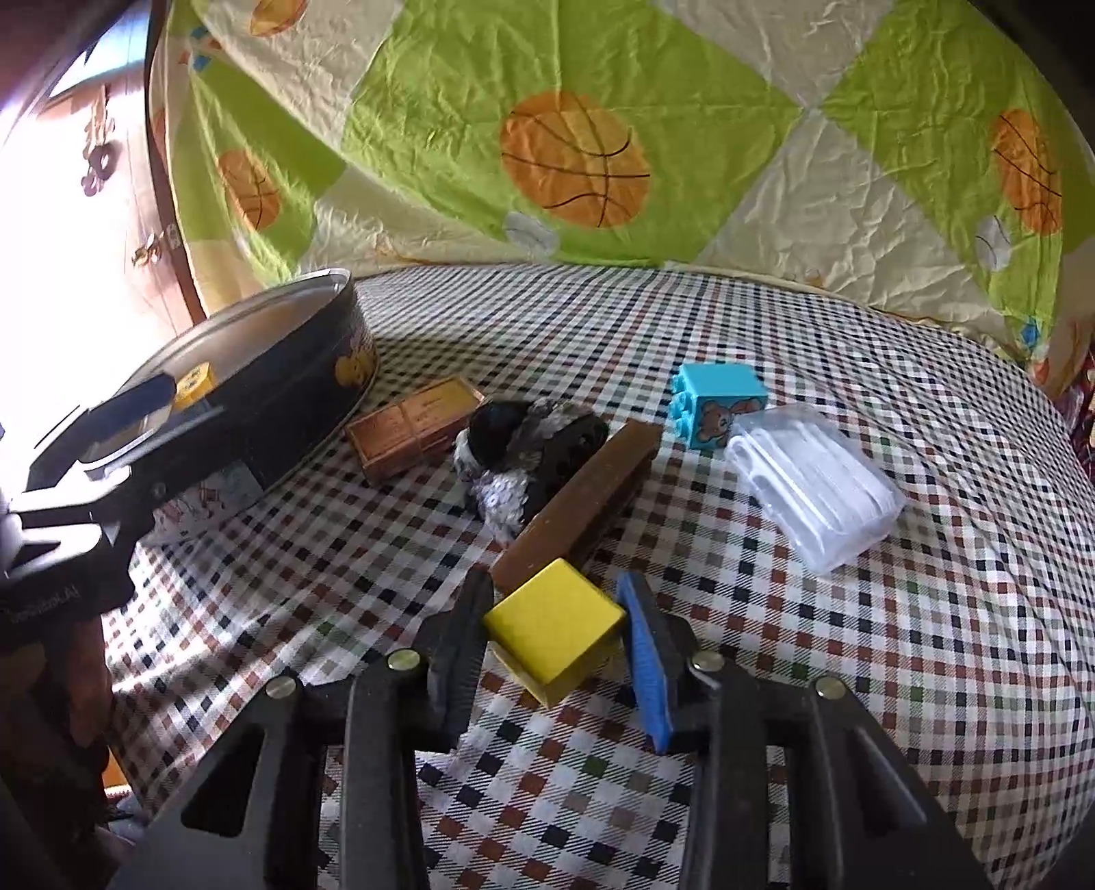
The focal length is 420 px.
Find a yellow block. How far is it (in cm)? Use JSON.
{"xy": [553, 632], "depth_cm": 9.7}
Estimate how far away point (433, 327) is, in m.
0.339
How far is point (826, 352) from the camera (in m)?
0.271
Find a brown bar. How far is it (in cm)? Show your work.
Pixel: (583, 511)
Endpoints: (560, 491), (604, 530)
Apparent size = √((604 − 560)² + (530 − 491)²) = 59 px
Actual size ≈ 2.1 cm
Depth = focal length × actual size ÷ apparent size = 420 × 2.1 ÷ 59 = 14.9 cm
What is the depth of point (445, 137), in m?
0.344
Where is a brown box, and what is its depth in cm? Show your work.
Pixel: (412, 430)
Endpoints: (358, 456), (484, 399)
Apparent size = √((484 − 358)² + (456 − 399)²) = 138 px
Actual size ≈ 7.0 cm
Depth = focal length × actual size ÷ apparent size = 420 × 7.0 ÷ 138 = 21.3 cm
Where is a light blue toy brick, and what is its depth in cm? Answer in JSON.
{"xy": [709, 393], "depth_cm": 18.0}
